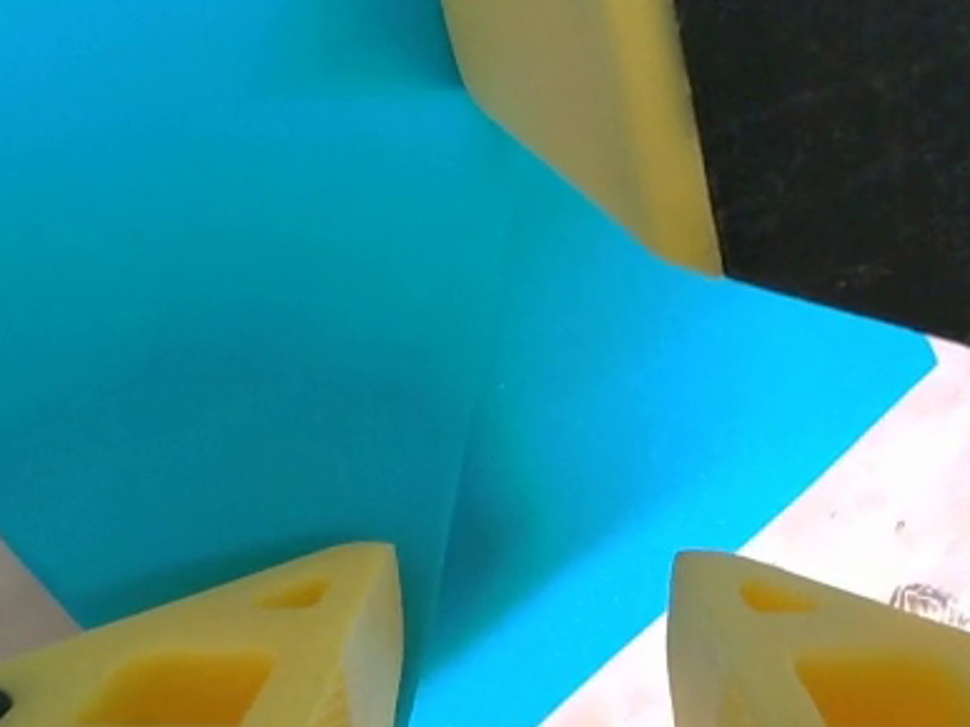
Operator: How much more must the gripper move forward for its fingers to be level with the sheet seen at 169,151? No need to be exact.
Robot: The sheet seen at 169,151 is 1 cm ahead.
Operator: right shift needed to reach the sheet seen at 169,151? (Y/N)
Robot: N.
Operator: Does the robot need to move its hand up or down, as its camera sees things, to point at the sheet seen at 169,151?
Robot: Up.
